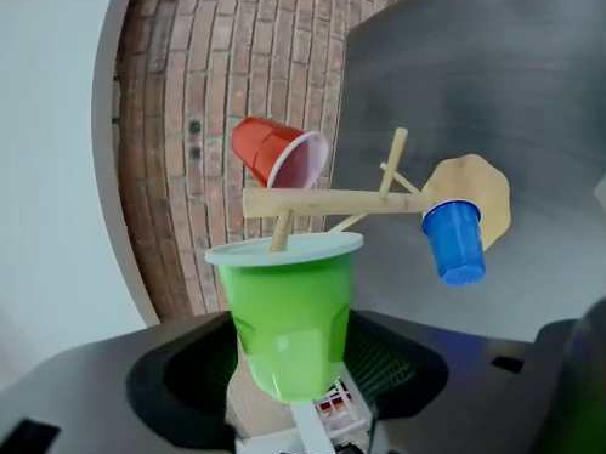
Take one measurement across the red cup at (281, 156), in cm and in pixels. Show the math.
True size ~ 9.2 cm
Edges: (231, 144), (323, 167)
Size in the image = sqrt((323 - 231)**2 + (167 - 144)**2) = 95 px
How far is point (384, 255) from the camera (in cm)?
42.3
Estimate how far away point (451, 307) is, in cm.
25.5
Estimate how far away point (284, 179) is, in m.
0.173
